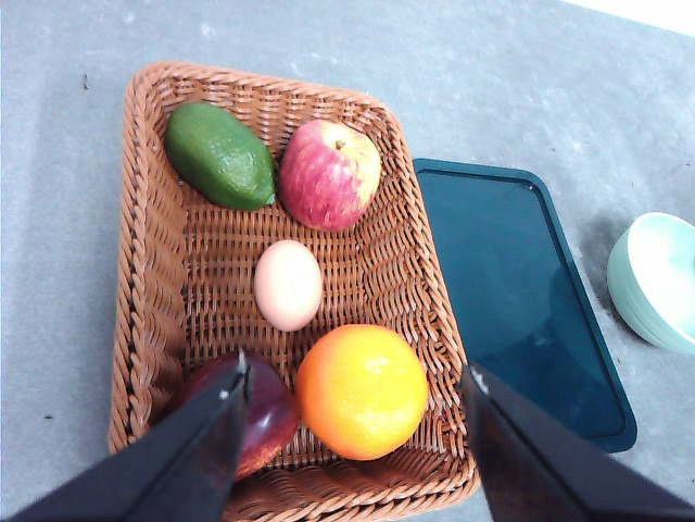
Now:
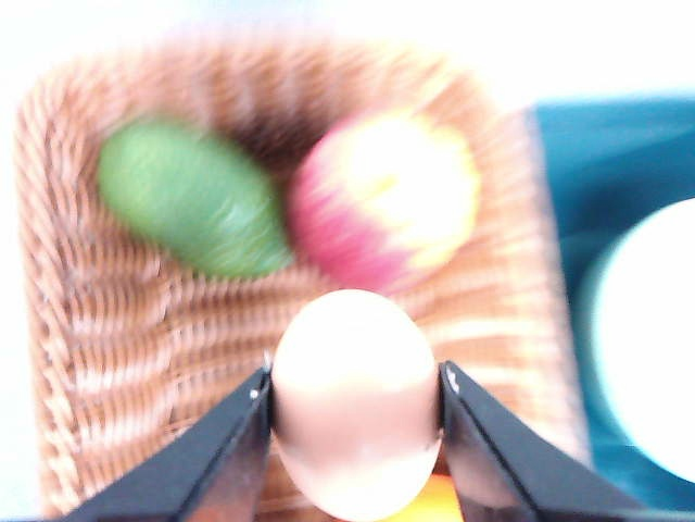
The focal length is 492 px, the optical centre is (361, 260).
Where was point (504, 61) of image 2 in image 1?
[405, 134]
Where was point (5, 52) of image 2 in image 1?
[91, 73]
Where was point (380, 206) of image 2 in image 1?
[338, 152]
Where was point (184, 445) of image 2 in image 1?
on the gripper
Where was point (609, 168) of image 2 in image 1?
[471, 199]
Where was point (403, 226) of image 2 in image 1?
[350, 165]
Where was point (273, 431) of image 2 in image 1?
on the gripper
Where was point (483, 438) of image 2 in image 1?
on the gripper
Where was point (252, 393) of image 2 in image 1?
on the gripper
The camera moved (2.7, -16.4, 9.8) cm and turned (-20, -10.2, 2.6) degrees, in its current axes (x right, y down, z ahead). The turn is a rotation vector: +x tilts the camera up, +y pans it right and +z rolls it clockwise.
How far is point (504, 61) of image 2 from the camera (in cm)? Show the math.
Same point in image 1: (405, 134)
Lens distortion: small
With the camera's turn undone = (405, 134) rotated by (20, 10.2, -2.6) degrees = (501, -91)
Shift in y = -91 - 61 = -152 px
Pixels from centre = -91 - 260 = -351 px
Depth = (focal length * move down - pixels from centre * move ahead) / shift = (492 * (-16.4) - (-351) * 9.8) / (-152) = (-8068.8 - (-3439.8)) / (-152) = -4629 / (-152) = 30.5 cm
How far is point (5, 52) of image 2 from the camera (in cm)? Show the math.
Same point in image 1: (91, 73)
Lens distortion: small
With the camera's turn undone = (91, 73) rotated by (20, 10.2, -2.6) degrees = (140, -121)
Shift in y = -121 - 52 = -173 px
Pixels from centre = -121 - 260 = -381 px
Depth = (focal length * move down - pixels from centre * move ahead) / shift = (492 * (-16.4) - (-381) * 9.8) / (-173) = (-8068.8 - (-3733.8)) / (-173) = -4335 / (-173) = 25.1 cm
